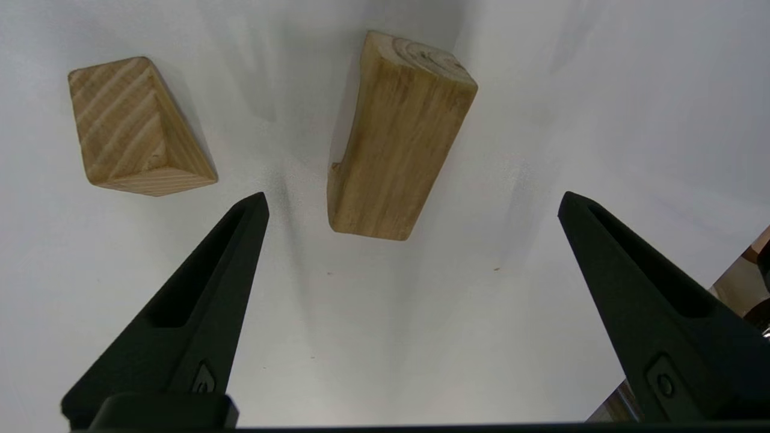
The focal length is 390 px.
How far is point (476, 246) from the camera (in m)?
0.199
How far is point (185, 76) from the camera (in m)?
0.123
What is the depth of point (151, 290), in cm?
18.4
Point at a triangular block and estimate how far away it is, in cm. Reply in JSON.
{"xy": [135, 129], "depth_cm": 11.6}
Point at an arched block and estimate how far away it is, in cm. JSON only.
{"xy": [400, 136], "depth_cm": 11.4}
